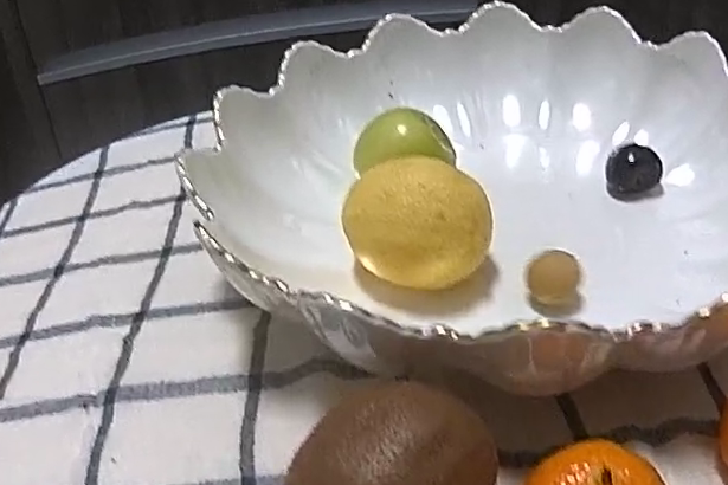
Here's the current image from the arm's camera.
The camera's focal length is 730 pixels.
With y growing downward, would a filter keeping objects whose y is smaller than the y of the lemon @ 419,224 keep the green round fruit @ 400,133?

Yes.

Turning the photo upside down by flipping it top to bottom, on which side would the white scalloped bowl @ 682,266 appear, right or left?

Right.

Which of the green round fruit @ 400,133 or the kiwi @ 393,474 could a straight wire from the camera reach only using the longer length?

The green round fruit.

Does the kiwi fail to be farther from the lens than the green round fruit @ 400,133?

Yes.

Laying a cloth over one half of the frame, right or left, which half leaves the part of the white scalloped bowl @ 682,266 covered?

Right.

